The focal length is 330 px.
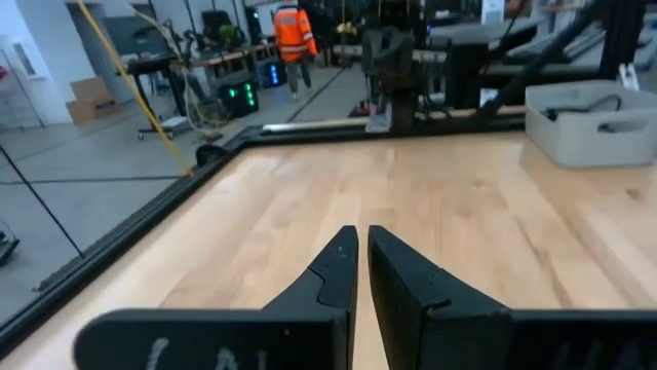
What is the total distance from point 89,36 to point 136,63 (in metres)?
2.34

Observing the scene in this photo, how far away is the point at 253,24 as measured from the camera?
16.209ft

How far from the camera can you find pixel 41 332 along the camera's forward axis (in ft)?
1.09

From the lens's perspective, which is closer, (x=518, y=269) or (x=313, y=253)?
(x=518, y=269)

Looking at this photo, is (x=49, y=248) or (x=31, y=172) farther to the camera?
(x=31, y=172)

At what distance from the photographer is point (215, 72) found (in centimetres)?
445.9

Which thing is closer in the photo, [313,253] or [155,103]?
[313,253]

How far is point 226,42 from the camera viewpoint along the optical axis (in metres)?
4.51

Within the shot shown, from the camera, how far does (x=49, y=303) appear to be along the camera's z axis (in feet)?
1.15

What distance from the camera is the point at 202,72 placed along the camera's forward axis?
162.66 inches

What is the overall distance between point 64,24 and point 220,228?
6.50m

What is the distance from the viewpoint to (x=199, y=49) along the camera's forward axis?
4122 millimetres

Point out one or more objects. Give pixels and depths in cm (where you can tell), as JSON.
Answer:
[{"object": "person", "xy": [295, 32]}, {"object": "bin", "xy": [585, 135], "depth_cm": 45.2}]

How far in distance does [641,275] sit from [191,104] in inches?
182.58

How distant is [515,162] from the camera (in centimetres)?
52.4

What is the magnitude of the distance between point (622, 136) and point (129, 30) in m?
4.76

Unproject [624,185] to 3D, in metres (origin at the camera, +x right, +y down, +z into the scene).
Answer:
(0.377, -0.003, 0.423)

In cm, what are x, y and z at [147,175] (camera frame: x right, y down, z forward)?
(-180.3, -12.7, 324.3)
